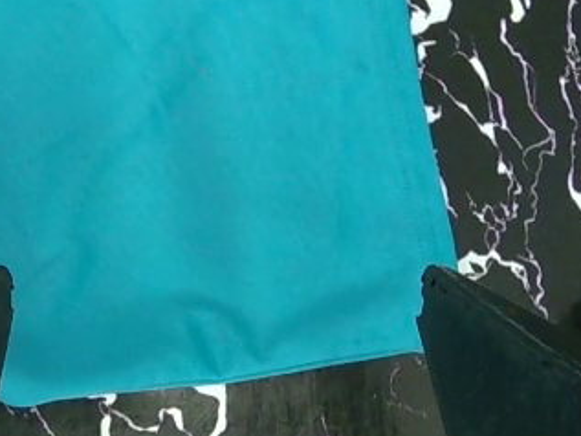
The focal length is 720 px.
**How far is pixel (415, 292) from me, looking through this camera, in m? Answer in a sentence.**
From the lens, pixel (415, 292) is about 0.34 metres away.

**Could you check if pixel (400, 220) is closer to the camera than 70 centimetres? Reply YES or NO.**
YES

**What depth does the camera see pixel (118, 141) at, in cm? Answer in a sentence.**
Along the camera's viewing axis, pixel (118, 141) is 32 centimetres out.

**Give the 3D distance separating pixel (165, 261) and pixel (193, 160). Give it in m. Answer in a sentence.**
A straight line from pixel (165, 261) to pixel (193, 160) would be 0.05 metres long.

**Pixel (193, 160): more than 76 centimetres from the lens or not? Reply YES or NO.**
NO

